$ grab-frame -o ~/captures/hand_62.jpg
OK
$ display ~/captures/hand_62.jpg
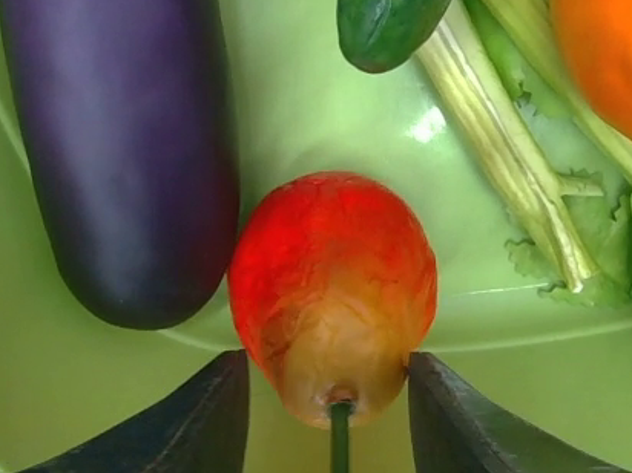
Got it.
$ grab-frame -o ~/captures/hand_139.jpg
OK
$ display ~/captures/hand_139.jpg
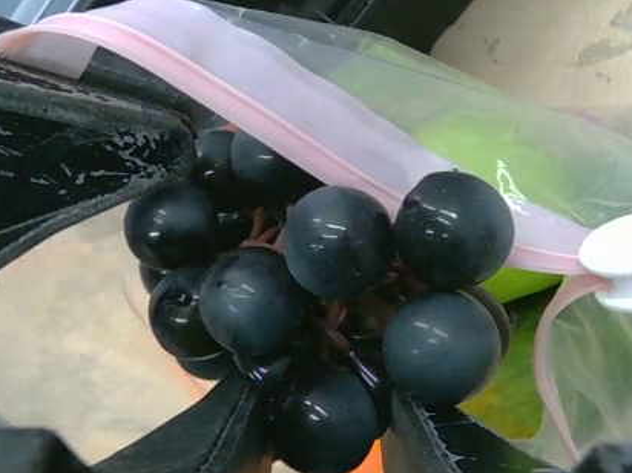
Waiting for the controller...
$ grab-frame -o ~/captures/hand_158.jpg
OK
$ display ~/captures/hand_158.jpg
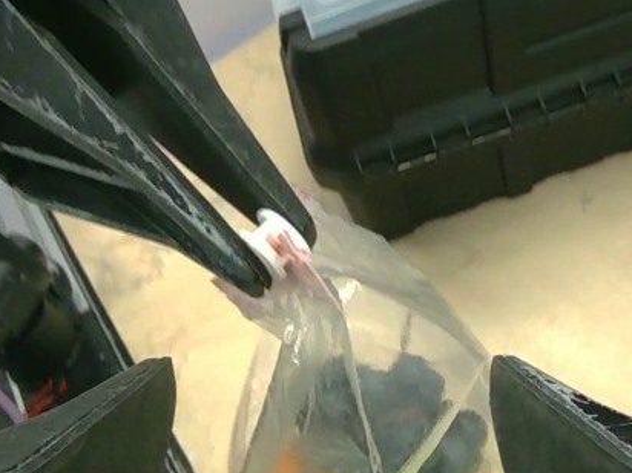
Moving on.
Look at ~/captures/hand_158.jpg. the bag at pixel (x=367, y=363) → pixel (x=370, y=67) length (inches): 12.7
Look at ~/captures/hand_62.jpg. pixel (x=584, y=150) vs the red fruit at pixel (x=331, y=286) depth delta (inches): 1.9
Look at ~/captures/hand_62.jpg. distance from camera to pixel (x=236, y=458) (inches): 4.7
